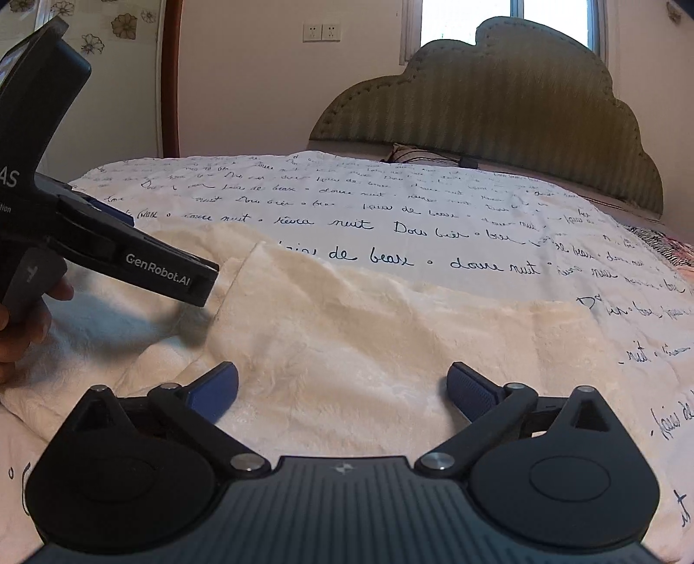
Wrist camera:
Can you tell how far the spot at <337, 29> is from the camera? Reply in plain English. The distance from the camera to the spot at <337, 29> is 1.10 metres.
Which is nearer to the camera, would you say: the spot at <537, 266> or the spot at <249, 59>? Reply in plain English. Weighing the spot at <537, 266> against the spot at <249, 59> for camera distance, the nearer is the spot at <537, 266>.
Tell me how far into the scene the spot at <253, 77> sits, measured from the camera. Reply in plain English. Along the camera's viewing axis, the spot at <253, 77> is 1.23 metres out.
